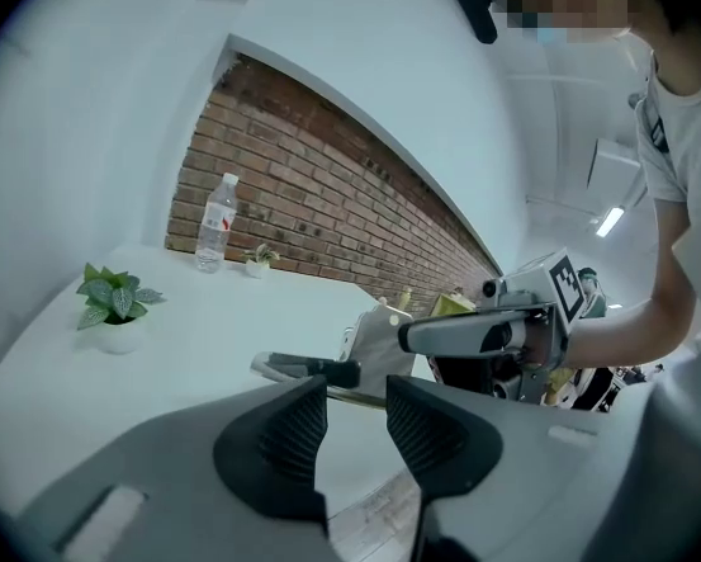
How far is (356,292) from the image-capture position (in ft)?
2.363

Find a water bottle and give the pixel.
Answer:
[212,225]

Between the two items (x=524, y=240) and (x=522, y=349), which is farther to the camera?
(x=524, y=240)

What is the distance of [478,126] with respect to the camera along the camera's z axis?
3.325 ft

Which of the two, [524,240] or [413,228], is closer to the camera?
[413,228]

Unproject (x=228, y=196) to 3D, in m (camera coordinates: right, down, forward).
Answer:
(-0.264, -0.185, 0.360)

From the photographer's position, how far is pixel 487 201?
146.1 cm

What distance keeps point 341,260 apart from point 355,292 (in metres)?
0.316

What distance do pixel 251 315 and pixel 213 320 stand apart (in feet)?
0.227

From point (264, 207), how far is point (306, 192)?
182mm

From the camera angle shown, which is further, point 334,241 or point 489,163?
point 489,163

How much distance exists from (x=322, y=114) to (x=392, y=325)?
2.863 ft

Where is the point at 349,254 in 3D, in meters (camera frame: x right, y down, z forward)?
(-0.007, -0.140, 0.994)

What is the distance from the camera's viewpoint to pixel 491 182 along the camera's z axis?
4.552ft

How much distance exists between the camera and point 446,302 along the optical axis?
1775 mm

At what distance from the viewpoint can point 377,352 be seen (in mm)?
143

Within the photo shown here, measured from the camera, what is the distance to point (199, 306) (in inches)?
10.79

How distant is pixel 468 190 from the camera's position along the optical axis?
1204 mm
